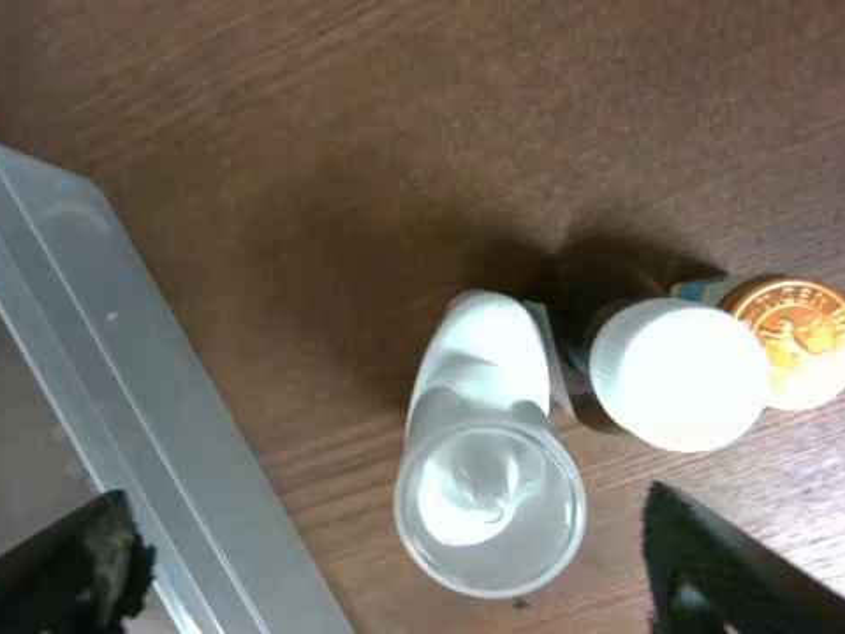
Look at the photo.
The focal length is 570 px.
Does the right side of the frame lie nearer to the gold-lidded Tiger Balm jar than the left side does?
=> Yes.
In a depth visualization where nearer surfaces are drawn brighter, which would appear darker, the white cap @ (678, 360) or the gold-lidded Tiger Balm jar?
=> The gold-lidded Tiger Balm jar.
